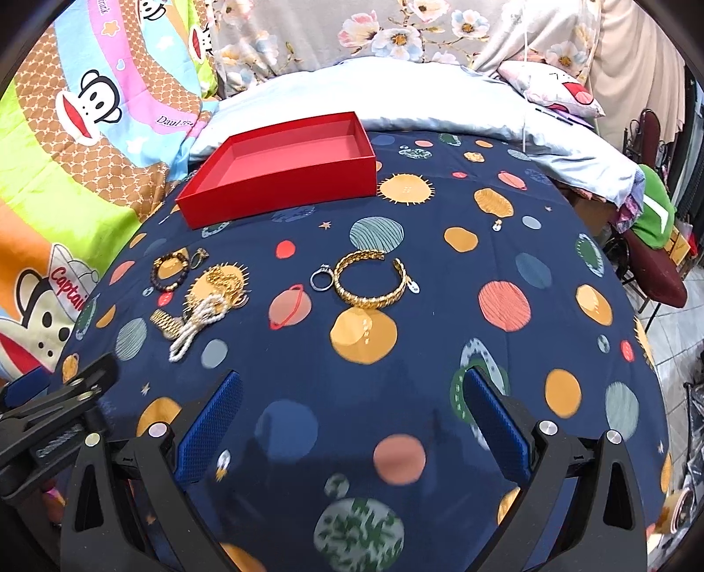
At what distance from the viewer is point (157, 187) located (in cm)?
38.2

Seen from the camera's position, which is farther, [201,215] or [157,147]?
[157,147]

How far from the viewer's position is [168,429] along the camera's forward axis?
0.206 feet

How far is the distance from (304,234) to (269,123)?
1.213ft

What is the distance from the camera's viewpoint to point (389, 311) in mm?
201

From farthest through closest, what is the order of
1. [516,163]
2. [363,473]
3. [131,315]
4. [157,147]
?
[157,147] → [516,163] → [131,315] → [363,473]

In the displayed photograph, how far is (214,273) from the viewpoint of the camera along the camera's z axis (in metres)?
0.24

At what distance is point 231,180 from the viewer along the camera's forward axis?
37.4 centimetres

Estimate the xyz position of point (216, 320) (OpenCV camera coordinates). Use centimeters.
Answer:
(-11.5, 2.0, 20.8)

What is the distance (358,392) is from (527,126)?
1.930ft

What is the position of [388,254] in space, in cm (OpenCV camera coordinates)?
(3.1, -3.7, 23.7)

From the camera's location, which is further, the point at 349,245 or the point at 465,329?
the point at 349,245

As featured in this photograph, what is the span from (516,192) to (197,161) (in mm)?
593

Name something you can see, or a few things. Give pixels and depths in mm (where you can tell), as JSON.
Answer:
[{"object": "small earring", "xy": [497, 225], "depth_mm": 252}, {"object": "gold cuff bracelet", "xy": [370, 282]}]

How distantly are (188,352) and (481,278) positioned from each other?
25.2cm

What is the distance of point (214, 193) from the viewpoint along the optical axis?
0.26 meters

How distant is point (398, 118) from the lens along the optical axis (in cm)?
41.8

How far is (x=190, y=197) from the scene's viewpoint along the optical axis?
261 millimetres
